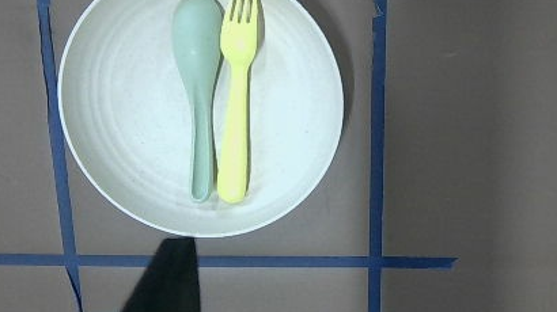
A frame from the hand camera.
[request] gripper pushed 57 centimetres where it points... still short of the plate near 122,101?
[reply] Nope.
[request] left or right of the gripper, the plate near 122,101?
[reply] left
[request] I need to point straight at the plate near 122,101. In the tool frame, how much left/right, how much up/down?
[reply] Left by 17.8 centimetres, down by 2.7 centimetres.
